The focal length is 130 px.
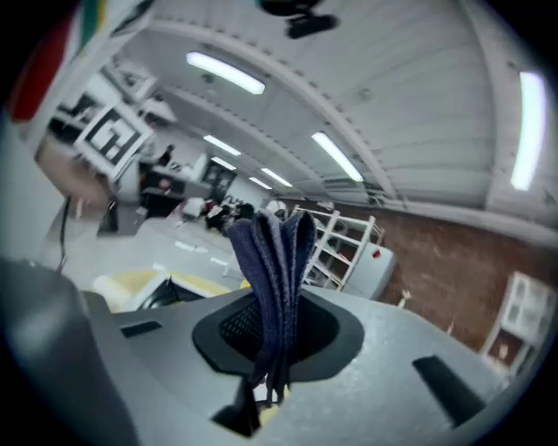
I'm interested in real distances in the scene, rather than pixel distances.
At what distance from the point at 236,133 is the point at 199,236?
3073mm

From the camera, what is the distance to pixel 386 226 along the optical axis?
2438 millimetres

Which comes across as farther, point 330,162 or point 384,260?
point 330,162

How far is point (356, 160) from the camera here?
7.986ft

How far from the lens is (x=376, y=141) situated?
1680mm

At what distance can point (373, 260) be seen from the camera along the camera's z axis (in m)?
1.93

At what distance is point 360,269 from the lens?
80.79 inches

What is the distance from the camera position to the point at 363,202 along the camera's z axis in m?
3.19

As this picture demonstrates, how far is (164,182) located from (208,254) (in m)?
2.22

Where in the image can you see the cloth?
(278, 262)

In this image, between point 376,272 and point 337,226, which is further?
point 337,226

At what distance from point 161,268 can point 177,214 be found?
7.131 feet

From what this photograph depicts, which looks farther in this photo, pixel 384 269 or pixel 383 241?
pixel 383 241

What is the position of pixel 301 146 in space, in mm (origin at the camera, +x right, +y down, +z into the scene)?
(512, -1766, 2961)

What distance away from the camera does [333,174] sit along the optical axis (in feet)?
11.16

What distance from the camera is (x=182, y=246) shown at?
1.75 meters

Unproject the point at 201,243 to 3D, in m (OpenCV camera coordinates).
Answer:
(-1.451, 0.456, 2.204)

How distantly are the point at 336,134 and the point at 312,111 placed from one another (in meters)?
0.59
